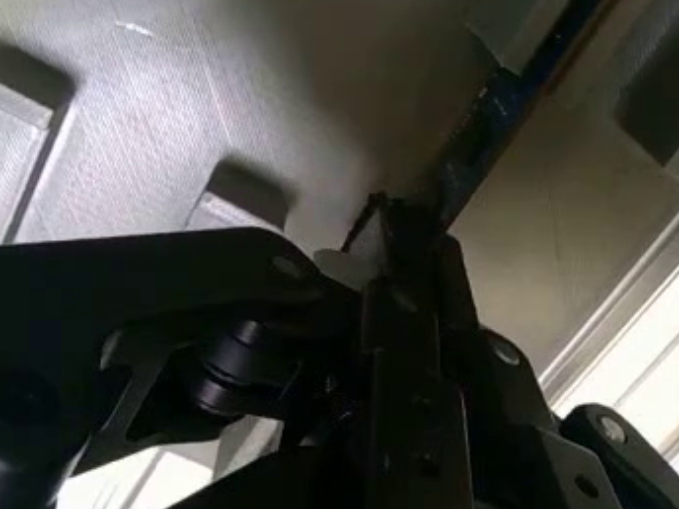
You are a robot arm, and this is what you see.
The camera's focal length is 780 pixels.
<question>I want to know how far the ram at 506,91 is from the point at 508,448.</question>
<answer>7.5 cm</answer>
<question>What distance separates the point at 395,131 from the camera?</question>
<answer>15.5 cm</answer>
<question>Let me know the depth of the ram at 506,91.</question>
<answer>14.6 cm</answer>
<question>Does the point at 308,20 sit beyond the 11 cm mark from the camera?</question>
<answer>Yes</answer>
<question>Quick one: depth of the point at 107,172?</question>
<answer>15.9 cm</answer>
<question>What's the spatial distance between the point at 551,237 and the point at 423,176?</question>
<answer>3.1 cm</answer>
<question>Looking at this photo, what's the depth of the point at 508,448?</question>
<answer>9.5 cm</answer>
